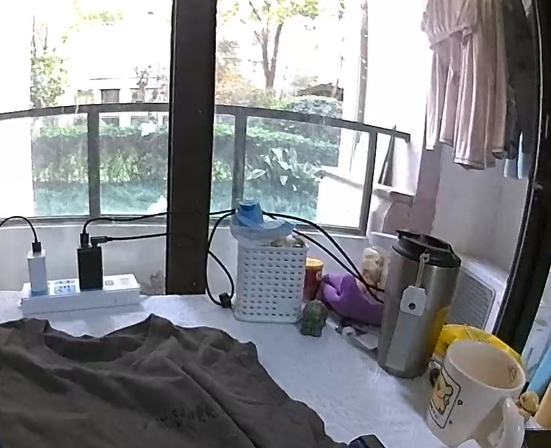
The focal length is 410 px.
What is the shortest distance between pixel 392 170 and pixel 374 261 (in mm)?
1943

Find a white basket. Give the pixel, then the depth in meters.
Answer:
(271, 280), 0.560 meters

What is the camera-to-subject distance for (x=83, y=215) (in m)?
2.01

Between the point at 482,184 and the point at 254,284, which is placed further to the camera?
the point at 482,184

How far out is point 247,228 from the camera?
0.55 m

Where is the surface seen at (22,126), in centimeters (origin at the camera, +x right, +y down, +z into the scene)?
(-126.7, -58.6, 179.8)

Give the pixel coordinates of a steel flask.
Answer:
(416, 307)

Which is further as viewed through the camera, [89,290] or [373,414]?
[89,290]

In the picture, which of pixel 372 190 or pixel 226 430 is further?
pixel 372 190

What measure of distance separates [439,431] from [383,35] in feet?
7.68

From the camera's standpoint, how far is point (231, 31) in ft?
6.76

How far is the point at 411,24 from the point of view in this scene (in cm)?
199.2

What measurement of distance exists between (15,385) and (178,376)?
0.598ft

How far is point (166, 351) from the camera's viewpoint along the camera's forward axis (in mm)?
442

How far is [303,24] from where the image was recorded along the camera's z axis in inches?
84.99

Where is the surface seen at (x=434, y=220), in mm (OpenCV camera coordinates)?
(935, -63, 2267)

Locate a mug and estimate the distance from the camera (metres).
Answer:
[475, 399], 0.326 metres

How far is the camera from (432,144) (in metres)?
1.65

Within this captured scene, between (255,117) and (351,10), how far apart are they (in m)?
0.97

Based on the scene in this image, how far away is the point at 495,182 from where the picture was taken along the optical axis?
226.9cm
